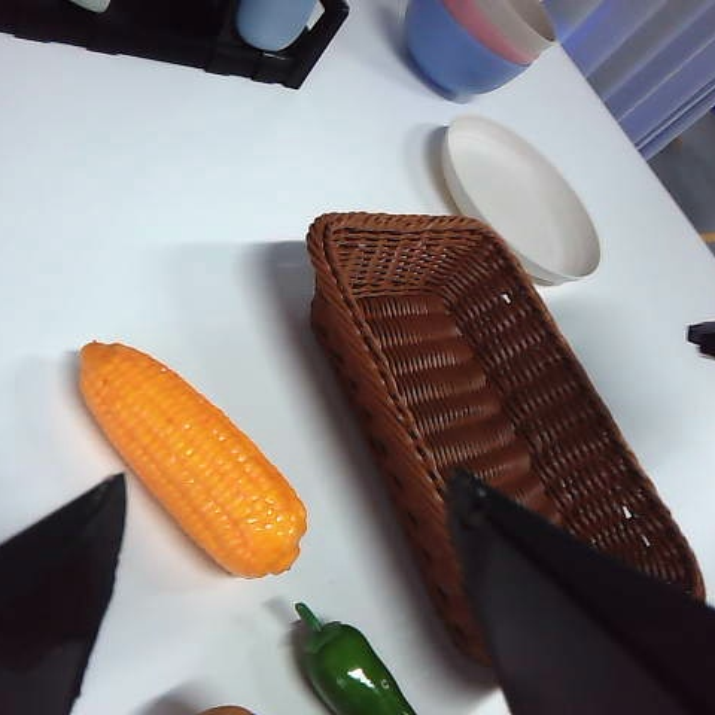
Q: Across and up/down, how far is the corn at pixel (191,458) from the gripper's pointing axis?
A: Left 1.7 inches, down 2.9 inches.
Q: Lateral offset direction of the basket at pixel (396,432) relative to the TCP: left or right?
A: Right.
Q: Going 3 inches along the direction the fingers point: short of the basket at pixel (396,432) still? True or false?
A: True.
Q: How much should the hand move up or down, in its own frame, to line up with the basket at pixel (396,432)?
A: Down 3.3 inches.
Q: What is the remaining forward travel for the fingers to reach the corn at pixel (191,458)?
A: 5.8 inches.
